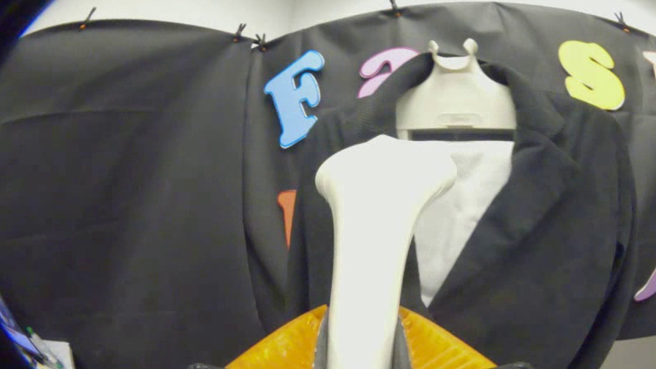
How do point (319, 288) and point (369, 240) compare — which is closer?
point (369, 240)

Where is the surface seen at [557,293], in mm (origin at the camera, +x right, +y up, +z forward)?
(208, -114, 155)

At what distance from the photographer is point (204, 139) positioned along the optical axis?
2.684 ft

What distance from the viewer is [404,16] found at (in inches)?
26.90

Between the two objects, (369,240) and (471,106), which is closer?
(369,240)

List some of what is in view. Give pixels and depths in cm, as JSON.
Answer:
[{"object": "dark jacket", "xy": [540, 248], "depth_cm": 17.3}, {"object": "white steamer", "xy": [374, 264], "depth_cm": 11.6}]

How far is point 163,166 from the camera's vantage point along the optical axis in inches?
27.99

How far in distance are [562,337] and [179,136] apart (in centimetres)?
100.7

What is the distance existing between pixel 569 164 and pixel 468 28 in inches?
26.22

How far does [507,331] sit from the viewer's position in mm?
174

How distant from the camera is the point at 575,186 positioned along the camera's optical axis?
0.159 m

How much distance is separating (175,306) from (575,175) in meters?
0.990

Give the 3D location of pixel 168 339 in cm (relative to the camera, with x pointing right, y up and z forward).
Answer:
(-56.8, -56.8, 61.7)

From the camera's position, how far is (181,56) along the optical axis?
29.23 inches

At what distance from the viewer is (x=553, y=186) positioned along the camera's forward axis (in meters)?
0.163

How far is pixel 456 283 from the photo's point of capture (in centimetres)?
21.0

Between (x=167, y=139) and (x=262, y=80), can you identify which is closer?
(x=167, y=139)

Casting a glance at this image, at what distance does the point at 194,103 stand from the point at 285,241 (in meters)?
0.625
